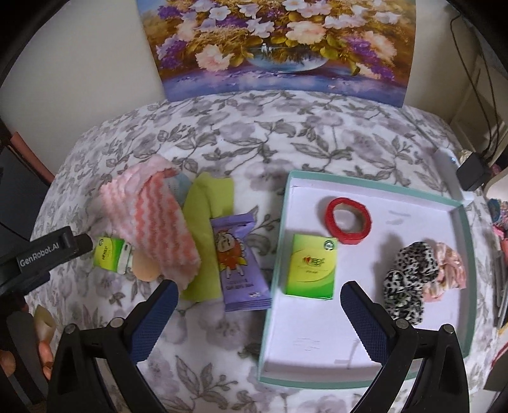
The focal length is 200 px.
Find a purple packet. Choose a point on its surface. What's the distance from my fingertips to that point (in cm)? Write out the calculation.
Where the fingertips would meet: at (258, 277), depth: about 12.9 cm
Purple packet: at (246, 290), depth: about 17.8 cm
Ahead = object depth - fingertip depth = 17.8 - 12.9 = 4.9 cm
Right of the fingertips: about -1.2 cm
Down from the fingertips: about 2.6 cm
Straight-line distance = sqrt(ahead^2 + right^2 + down^2) = sqrt(4.9^2 + (-1.2)^2 + 2.6^2) = 5.7 cm
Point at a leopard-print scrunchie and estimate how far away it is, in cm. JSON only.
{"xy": [415, 266], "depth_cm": 15.1}
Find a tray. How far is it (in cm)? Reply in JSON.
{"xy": [311, 347], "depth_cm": 16.9}
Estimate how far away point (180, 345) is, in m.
0.184
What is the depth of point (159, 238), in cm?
18.6
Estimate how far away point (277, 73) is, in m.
0.329
